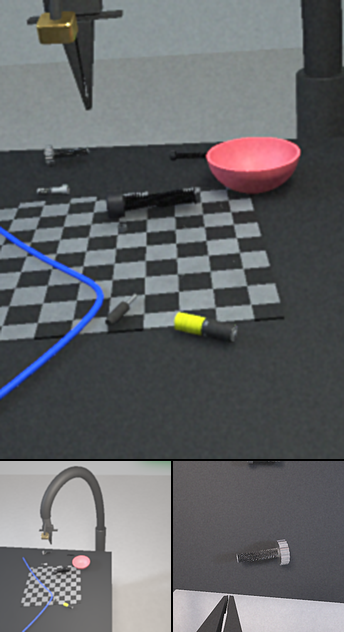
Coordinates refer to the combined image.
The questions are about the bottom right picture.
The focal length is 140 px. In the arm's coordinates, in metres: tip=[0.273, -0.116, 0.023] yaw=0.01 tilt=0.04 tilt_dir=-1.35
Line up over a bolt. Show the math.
Bolt: at (276, 552)
Going straight down, the gripper lands at: (233, 569)
Error right in the image ≈ 0.049 m
Error up in the image ≈ 0.029 m
Image right, in the arm's axes = (cos(yaw), sin(yaw)) = (cos(0.01), sin(0.01)) = (1.000, 0.010)
Image up, in the arm's axes = (-sin(yaw), cos(yaw)) = (-0.010, 1.000)
Move = error right · image right + error up · image up = 0.049 · (1.000, 0.010) + 0.029 · (-0.010, 1.000) = (0.049, 0.029) m
Goal = tip + move = (0.273, -0.116) + (0.049, 0.029) = (0.322, -0.087) m
Length of the move = √(0.049² + 0.029²) = 0.057 m
Already lined up (within 0.02 m)? 0.057 ≥ 0.02, so no
